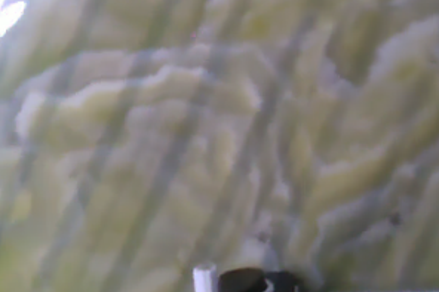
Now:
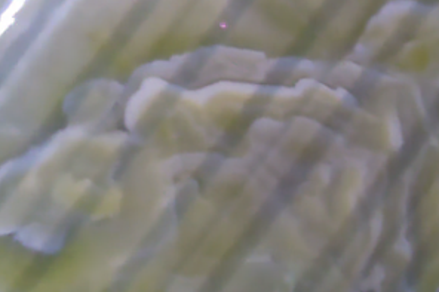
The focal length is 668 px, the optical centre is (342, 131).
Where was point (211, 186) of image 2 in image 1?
[104, 174]
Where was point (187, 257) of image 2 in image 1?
[98, 238]
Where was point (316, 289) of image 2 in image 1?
[215, 242]
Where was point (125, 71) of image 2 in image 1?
[8, 93]
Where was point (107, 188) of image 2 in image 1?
[17, 194]
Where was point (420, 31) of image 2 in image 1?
[253, 3]
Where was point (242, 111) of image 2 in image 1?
[116, 105]
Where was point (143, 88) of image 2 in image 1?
[26, 103]
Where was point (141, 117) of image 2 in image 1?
[31, 128]
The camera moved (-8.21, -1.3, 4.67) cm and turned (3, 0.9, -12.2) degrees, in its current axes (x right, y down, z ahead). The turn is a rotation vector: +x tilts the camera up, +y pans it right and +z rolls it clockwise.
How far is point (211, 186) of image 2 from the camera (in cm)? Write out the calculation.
In image 1: (104, 174)
Lens distortion: small
With the camera's turn undone = (104, 174) rotated by (-3, -0.9, 12.2) degrees = (84, 156)
Disparity in x = 84 − 211 = -127 px
Pixels from centre = 84 − 342 = -258 px
Depth = (focal length × move right − pixels from centre × move ahead) ÷ disparity = (668 × (-8.21) − (-258) × 4.67) ÷ (-127) = (-5484.28 − (-1204.86)) ÷ (-127) = -4279.42 ÷ (-127) = 33.7 cm
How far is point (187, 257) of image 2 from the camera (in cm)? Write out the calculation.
In image 1: (98, 238)
Lens distortion: small
With the camera's turn undone = (98, 238) rotated by (-3, -0.9, 12.2) degrees = (63, 219)
Disparity in x = 63 − 187 = -124 px
Pixels from centre = 63 − 342 = -279 px
Depth = (focal length × move right − pixels from centre × move ahead) ÷ disparity = (668 × (-8.21) − (-279) × 4.67) ÷ (-124) = (-5484.28 − (-1302.93)) ÷ (-124) = -4181.35 ÷ (-124) = 33.7 cm
